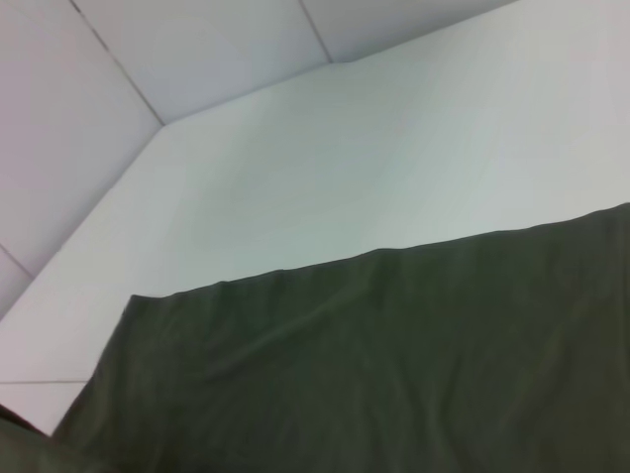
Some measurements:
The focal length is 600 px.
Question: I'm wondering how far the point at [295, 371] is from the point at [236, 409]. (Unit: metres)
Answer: 0.056 metres

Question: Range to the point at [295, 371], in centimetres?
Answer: 47.9 centimetres

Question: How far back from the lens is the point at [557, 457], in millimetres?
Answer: 328 millimetres

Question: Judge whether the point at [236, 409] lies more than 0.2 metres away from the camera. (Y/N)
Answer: Y

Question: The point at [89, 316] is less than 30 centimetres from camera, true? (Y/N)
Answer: N

